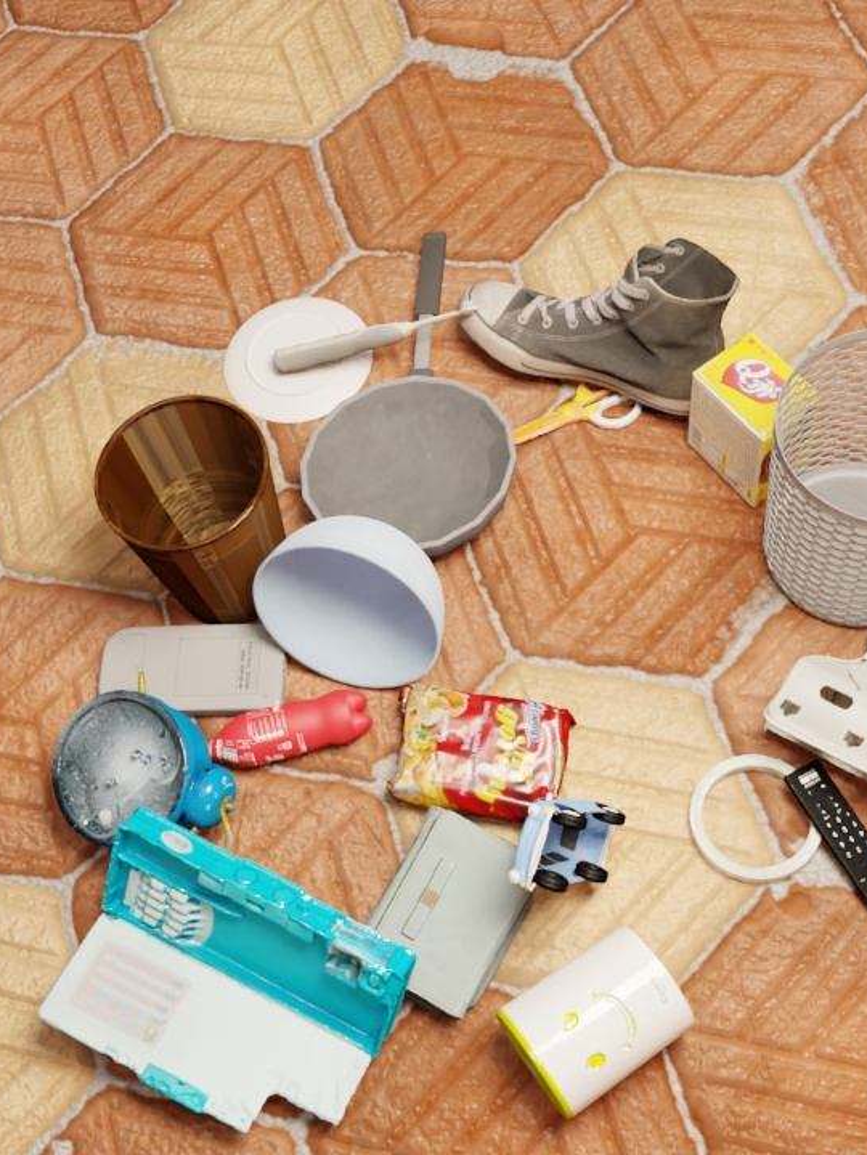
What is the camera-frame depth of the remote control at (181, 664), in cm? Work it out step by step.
Edges: (98, 673), (285, 667)
Physical size parallel to the image plane ≈ 15.0 cm
Apparent size = √((285 - 98)² + (673 - 667)²) = 187 px
Focal length ≈ 1470 px
Distance = focal length × physical size / apparent size = 1470 × 15.0 / 187 = 117.9 cm
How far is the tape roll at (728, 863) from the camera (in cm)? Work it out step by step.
Edges: (691, 836), (821, 836)
Physical size parallel to the image plane ≈ 9.3 cm
Apparent size = 821 - 691 = 130 px
Distance = focal length × physical size / apparent size = 1470 × 9.3 / 130 = 105.2 cm
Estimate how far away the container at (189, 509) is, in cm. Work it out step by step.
Edges: (202, 395), (202, 622)
Physical size parallel to the image plane ≈ 17.8 cm
Apparent size = 622 - 395 = 227 px
Distance = focal length × physical size / apparent size = 1470 × 17.8 / 227 = 115.3 cm
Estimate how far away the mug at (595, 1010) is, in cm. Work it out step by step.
Edges: (527, 1066), (667, 969)
Physical size parallel to the image plane ≈ 11.4 cm
Apparent size = √((667 - 527)² + (1066 - 969)²) = 170 px
Distance = focal length × physical size / apparent size = 1470 × 11.4 / 170 = 98.6 cm
